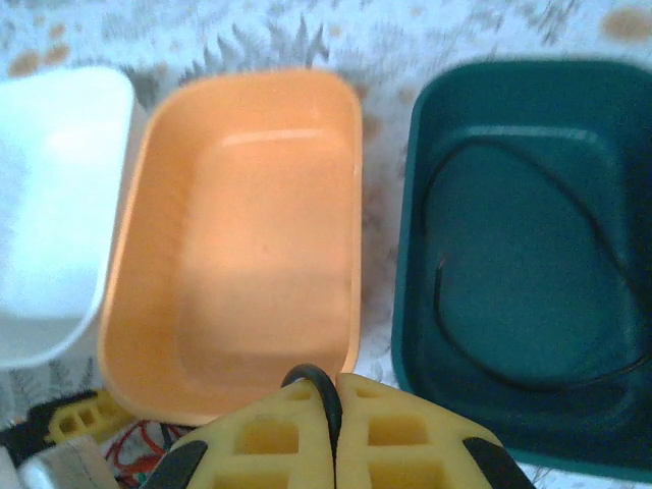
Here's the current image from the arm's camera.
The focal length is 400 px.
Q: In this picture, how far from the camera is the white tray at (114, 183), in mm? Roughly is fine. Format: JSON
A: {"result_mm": 285}
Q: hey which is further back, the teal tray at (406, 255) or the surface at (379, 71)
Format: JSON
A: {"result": "surface at (379, 71)"}
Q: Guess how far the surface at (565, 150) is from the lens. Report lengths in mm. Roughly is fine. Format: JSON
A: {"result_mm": 301}
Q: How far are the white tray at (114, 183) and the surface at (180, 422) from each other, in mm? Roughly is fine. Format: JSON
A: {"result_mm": 173}
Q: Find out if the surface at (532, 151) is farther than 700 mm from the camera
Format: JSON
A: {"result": false}
